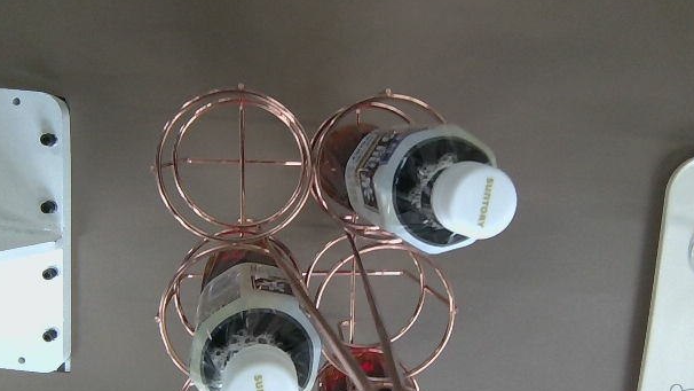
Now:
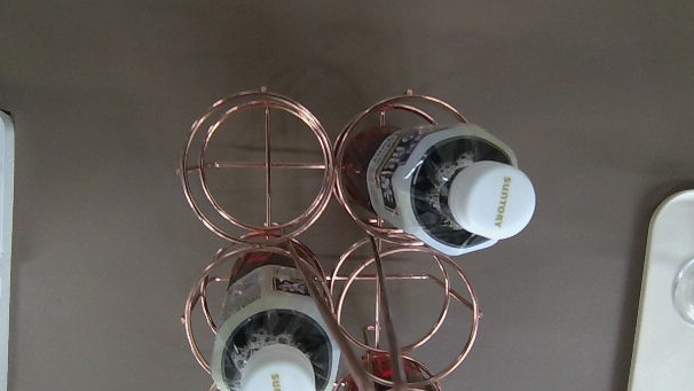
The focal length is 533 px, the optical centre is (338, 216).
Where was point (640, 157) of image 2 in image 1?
[657, 124]
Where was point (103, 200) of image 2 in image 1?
[151, 177]
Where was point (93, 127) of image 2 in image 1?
[139, 110]
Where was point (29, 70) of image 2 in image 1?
[79, 59]
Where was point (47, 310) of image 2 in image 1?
[104, 278]
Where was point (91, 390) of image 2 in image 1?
[145, 350]
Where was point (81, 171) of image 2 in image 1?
[130, 151]
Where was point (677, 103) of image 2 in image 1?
out of view
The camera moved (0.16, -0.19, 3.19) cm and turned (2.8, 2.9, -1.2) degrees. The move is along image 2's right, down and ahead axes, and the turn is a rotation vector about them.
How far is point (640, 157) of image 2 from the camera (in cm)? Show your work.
In image 1: (657, 124)
Lens distortion: small
With the camera's turn undone = (657, 124) rotated by (-2.8, -2.9, 1.2) degrees = (621, 159)
Shift in x = 621 − 640 = -19 px
Pixels from centre = 621 − 338 = 283 px
Depth = (focal length × move right − pixels from centre × move ahead) / shift = (533 × 0.16 − 283 × 3.19) / (-19) = (85.28 − 902.77) / (-19) = -817.49 / (-19) = 43.0 cm
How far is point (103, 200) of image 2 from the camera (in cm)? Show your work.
In image 1: (151, 177)
Lens distortion: small
With the camera's turn undone = (151, 177) rotated by (-2.8, -2.9, 1.2) degrees = (121, 198)
Shift in x = 121 − 103 = 18 px
Pixels from centre = 121 − 338 = -217 px
Depth = (focal length × move right − pixels from centre × move ahead) / shift = (533 × 0.16 − (-217) × 3.19) / 18 = (85.28 − (-692.23)) / 18 = 777.51 / 18 = 43.2 cm
